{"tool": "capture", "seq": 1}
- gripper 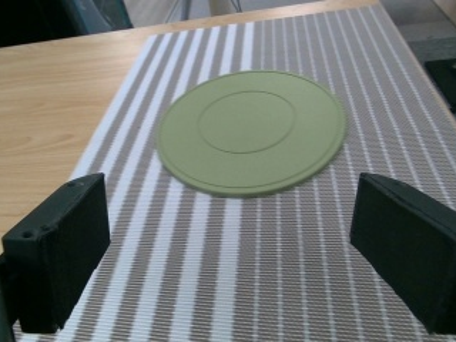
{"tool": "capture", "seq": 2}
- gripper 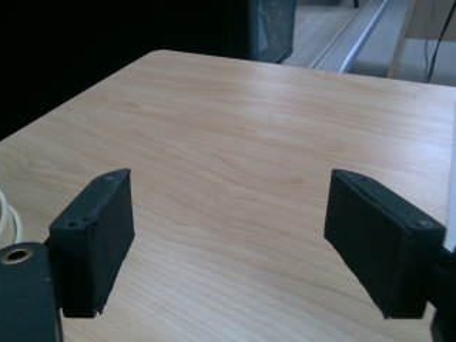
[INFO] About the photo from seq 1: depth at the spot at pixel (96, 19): 157.7cm
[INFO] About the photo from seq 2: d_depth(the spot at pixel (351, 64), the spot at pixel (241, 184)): 140.0cm
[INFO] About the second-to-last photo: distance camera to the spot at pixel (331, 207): 20.7cm
